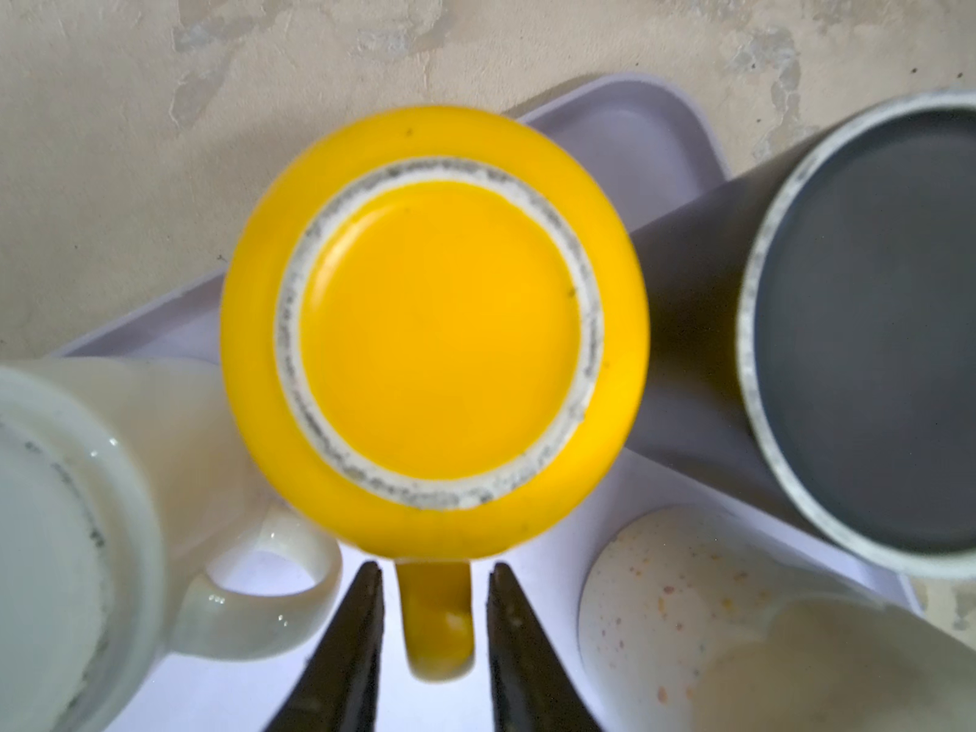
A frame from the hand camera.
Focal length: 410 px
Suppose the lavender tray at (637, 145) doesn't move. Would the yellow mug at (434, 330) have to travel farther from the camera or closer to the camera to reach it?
farther
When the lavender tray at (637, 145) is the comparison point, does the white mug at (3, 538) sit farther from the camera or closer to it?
closer
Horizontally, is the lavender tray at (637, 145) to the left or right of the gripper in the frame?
right
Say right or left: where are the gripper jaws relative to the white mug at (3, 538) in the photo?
right
